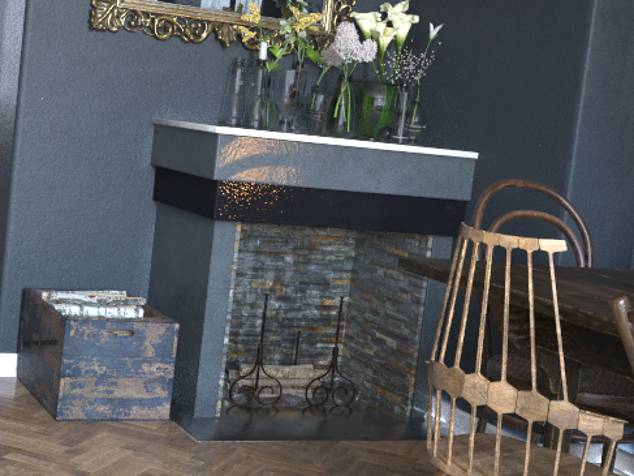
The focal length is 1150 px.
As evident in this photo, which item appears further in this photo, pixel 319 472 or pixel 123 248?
pixel 123 248

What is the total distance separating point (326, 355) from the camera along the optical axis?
15.2 ft

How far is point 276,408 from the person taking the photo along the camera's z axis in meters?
4.08

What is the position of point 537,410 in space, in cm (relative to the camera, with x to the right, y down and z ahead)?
(40, 32, 220)

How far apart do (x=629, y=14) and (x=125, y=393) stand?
77.8 inches

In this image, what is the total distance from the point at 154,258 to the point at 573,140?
5.05 feet

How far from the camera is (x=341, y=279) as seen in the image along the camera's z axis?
4609 millimetres

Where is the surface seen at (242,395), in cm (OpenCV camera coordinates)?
(-27, 56, 413)

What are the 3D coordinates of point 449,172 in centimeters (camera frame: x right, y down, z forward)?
(46, -23, 410)

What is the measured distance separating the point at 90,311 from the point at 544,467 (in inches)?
71.0

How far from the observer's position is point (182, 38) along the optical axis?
4.20 metres

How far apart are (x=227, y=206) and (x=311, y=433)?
0.80 meters

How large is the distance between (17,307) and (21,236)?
0.84ft

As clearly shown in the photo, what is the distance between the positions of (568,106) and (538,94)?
155 mm

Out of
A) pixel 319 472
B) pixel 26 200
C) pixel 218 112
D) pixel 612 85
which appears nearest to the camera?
pixel 319 472

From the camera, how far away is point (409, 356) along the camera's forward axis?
4.23 meters

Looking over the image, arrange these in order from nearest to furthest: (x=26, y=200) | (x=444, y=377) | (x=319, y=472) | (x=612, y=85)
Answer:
(x=444, y=377) → (x=319, y=472) → (x=612, y=85) → (x=26, y=200)

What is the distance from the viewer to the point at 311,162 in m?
3.84

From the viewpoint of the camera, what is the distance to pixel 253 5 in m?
4.15

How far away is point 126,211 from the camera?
419 centimetres

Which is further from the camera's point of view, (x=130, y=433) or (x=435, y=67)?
(x=435, y=67)

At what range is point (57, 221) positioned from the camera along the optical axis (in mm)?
4075

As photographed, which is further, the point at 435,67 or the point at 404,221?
the point at 435,67
